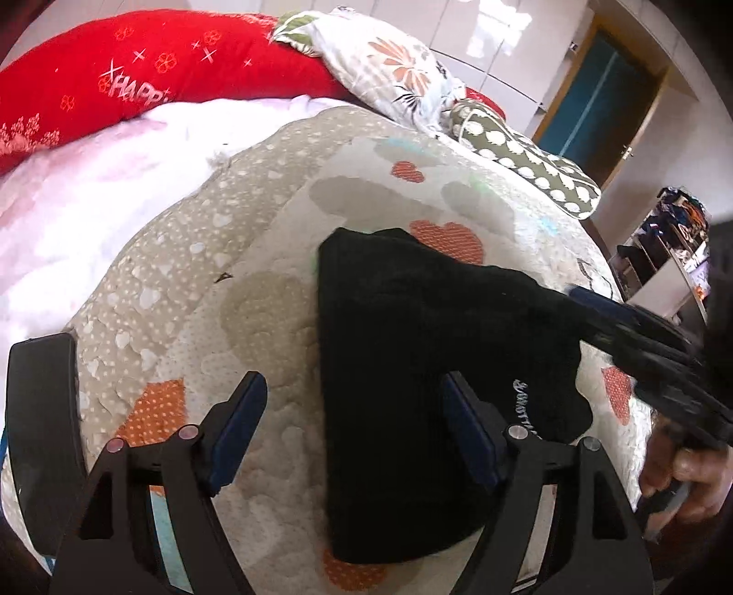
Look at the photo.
Measured in 3D, the distance from the black pants at pixel x=413, y=321 to the floral pillow at pixel x=390, y=64 is 21.1 inches.
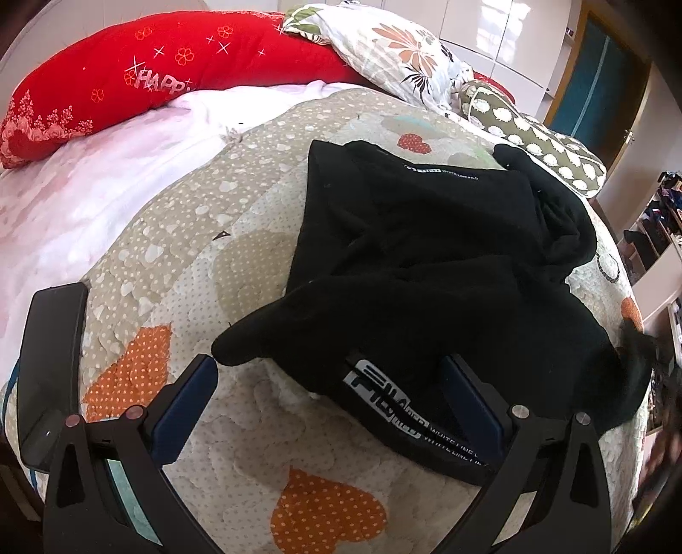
Measured in 3D, the distance from the dotted olive cushion at pixel x=532, y=137 to the heart-patterned quilt at pixel x=205, y=238 is 24.7 inches.
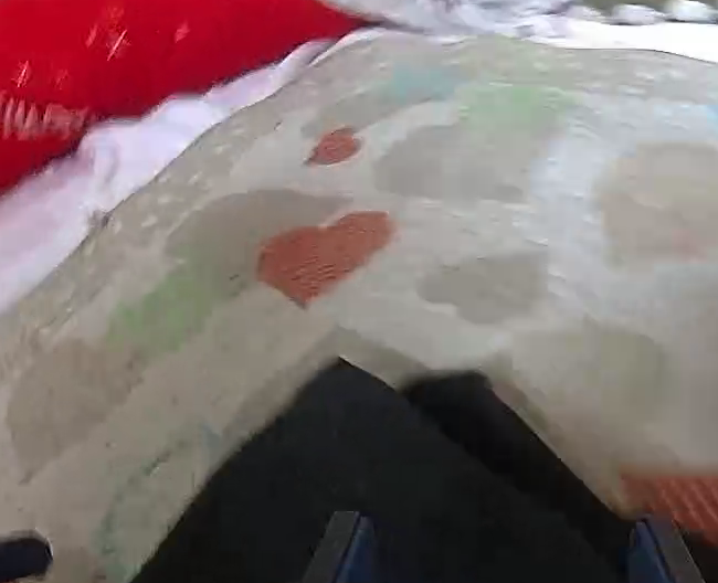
Measured in 3D, the distance from the point at x=603, y=128 to the point at x=177, y=233 is 12.8 inches.
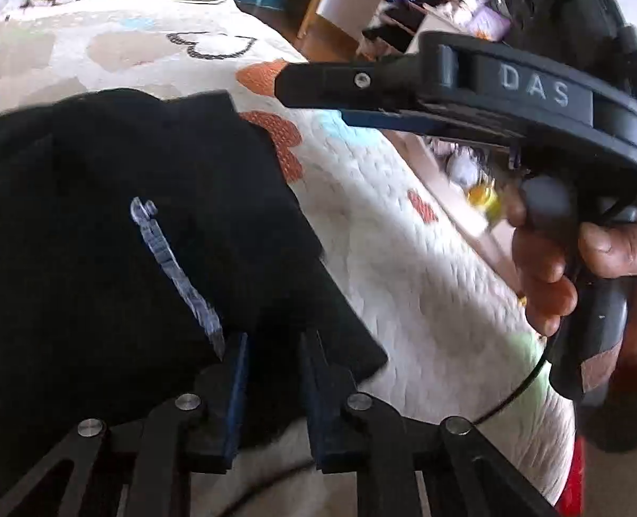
Measured in 3D, the distance from the point at x=172, y=422 to the black soft fabric pants at pixel x=105, y=248 is 3.1 inches.
